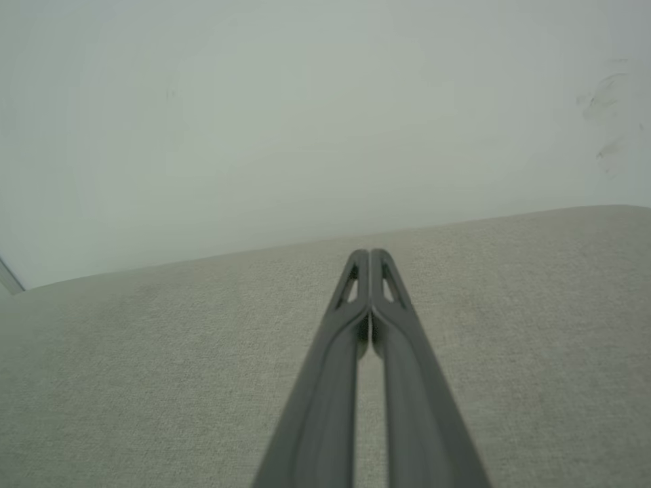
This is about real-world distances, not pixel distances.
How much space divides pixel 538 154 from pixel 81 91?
2.790 ft

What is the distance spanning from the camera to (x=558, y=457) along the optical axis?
0.553 feet

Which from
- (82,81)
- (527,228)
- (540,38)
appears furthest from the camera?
(82,81)

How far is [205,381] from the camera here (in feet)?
0.95

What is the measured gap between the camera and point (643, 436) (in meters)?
0.16

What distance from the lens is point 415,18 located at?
0.49 meters

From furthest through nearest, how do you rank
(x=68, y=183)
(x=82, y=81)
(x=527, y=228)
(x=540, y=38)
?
(x=68, y=183) > (x=82, y=81) > (x=540, y=38) > (x=527, y=228)

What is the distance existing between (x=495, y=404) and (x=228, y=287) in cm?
32.3

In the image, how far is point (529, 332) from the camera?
0.799 feet

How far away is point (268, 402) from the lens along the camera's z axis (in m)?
0.25

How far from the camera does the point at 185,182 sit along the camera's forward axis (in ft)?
2.31

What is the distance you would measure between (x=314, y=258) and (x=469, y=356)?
25.0 centimetres

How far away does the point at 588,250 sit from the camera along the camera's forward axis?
316 mm

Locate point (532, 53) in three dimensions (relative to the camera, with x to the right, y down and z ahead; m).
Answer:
(0.326, -0.303, 0.479)

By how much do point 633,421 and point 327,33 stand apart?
1.966 ft

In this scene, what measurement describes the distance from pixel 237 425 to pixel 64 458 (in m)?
0.14

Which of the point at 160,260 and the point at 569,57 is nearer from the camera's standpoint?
the point at 569,57

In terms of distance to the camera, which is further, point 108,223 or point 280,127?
point 108,223

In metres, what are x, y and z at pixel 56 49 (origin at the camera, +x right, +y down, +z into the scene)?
(-0.485, -0.353, 0.632)

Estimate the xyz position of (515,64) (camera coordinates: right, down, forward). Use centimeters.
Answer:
(30.3, -28.9, 49.2)

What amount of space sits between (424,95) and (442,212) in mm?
219

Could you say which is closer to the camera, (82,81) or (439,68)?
(439,68)

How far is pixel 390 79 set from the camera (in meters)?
0.54
